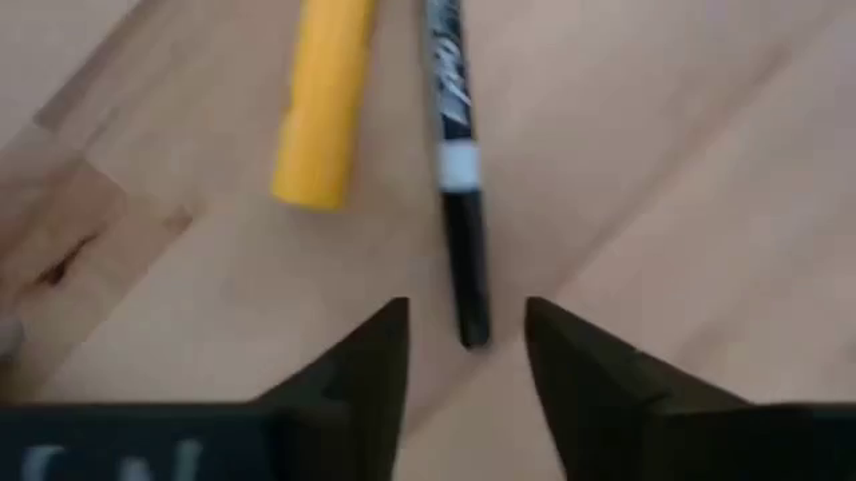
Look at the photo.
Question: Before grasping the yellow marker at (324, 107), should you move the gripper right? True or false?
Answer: false

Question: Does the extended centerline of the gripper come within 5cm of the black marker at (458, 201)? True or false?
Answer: true

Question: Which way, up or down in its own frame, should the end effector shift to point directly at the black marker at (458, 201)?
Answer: up

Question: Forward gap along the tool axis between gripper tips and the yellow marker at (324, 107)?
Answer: 1.4cm

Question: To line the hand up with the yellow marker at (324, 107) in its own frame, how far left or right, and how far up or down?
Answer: 3.6cm left, 5.1cm up

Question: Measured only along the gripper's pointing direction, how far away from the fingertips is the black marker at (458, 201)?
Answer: 2.0cm

